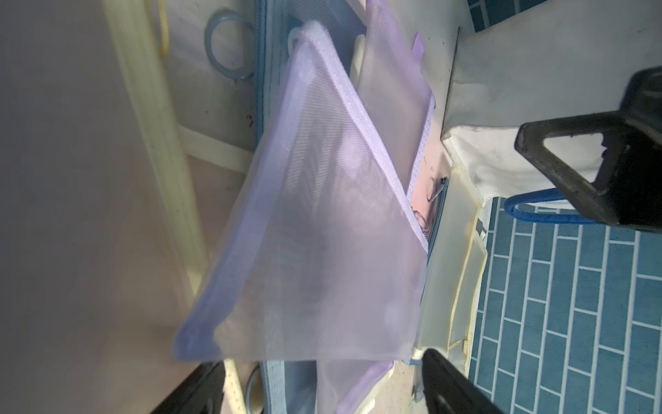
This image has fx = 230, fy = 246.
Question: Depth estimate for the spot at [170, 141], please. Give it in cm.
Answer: approximately 9 cm

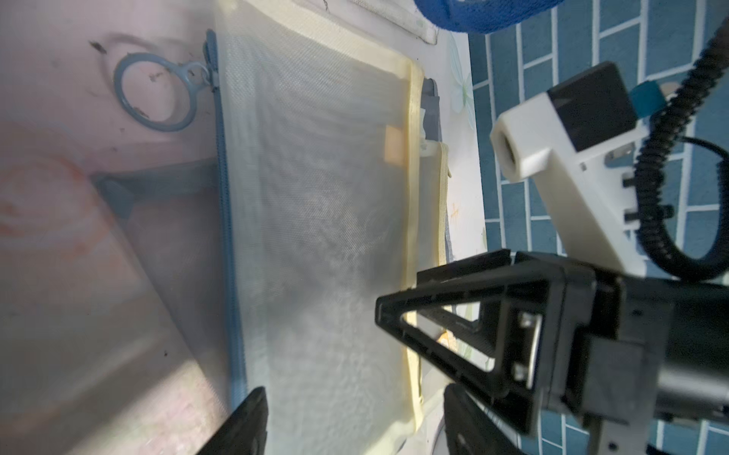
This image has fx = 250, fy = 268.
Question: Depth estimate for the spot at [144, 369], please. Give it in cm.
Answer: approximately 10 cm

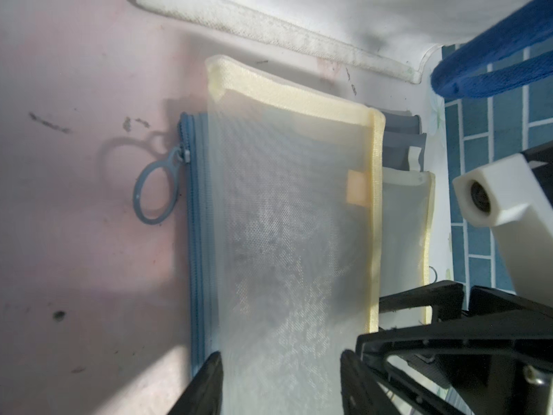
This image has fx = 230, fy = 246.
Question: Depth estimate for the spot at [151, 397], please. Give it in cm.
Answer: approximately 10 cm

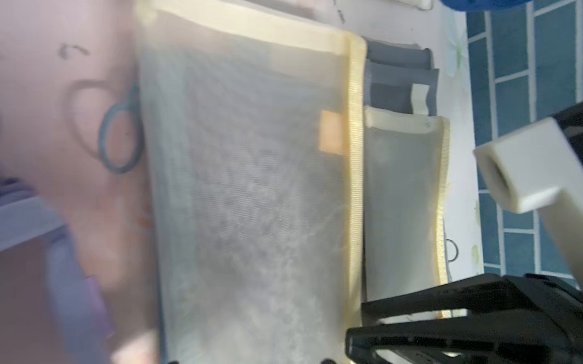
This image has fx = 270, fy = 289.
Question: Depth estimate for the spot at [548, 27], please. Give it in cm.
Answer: approximately 43 cm

